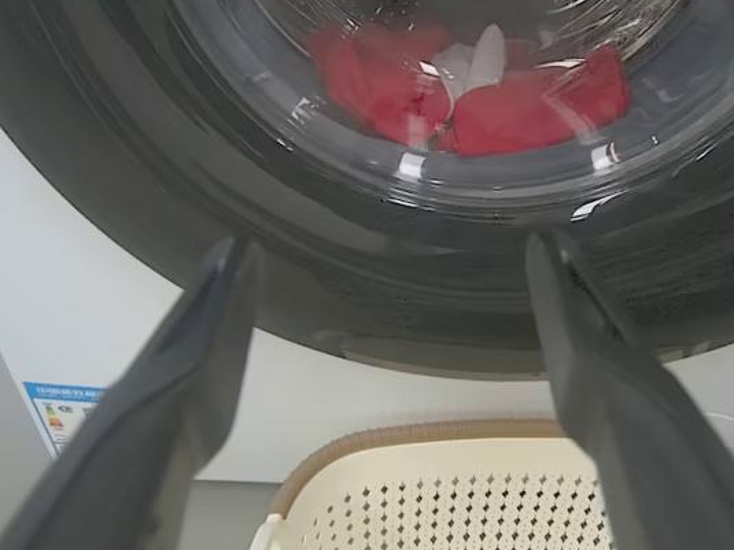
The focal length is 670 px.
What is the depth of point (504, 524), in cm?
49.3
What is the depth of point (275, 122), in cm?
35.6
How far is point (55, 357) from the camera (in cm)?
44.4
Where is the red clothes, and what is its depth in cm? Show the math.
Location: (528, 102)
Edge pixels: (446, 134), (627, 80)
Size in the image = sqrt((627 - 446)^2 + (134 - 80)^2) = 189 px
Actual size ≈ 10.5 cm
Depth = focal length * actual size / size in the image = 670 * 10.5 / 189 = 37.2 cm
